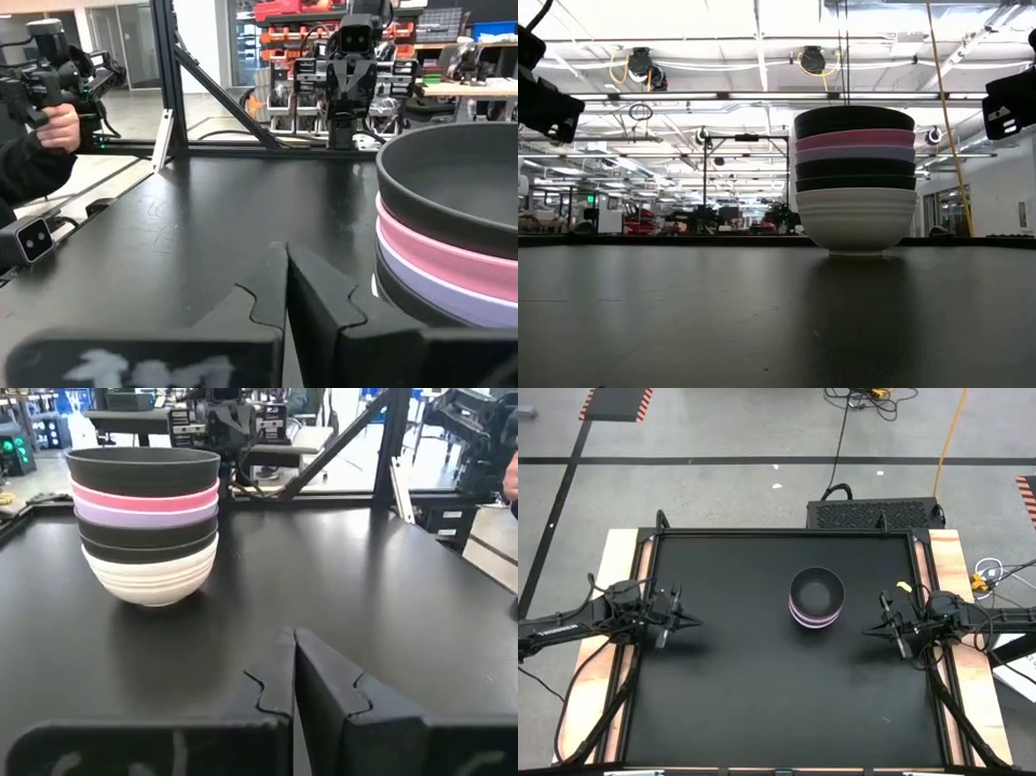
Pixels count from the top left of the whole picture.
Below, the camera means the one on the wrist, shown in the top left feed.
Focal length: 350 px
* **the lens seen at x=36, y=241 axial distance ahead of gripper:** 272 mm
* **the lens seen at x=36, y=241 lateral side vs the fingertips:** Left
